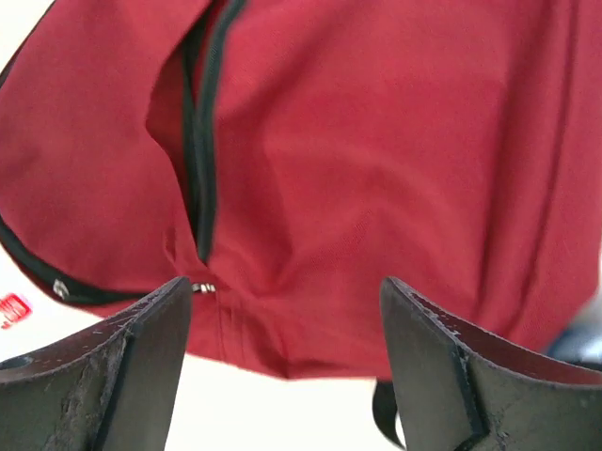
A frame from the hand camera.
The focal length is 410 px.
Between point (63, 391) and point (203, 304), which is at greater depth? point (203, 304)
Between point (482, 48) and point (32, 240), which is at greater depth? point (32, 240)
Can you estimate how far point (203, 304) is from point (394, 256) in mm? 143 mm
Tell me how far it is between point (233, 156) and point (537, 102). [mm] 164 mm
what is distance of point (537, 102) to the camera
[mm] 209 mm
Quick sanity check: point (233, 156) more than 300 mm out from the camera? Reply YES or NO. NO
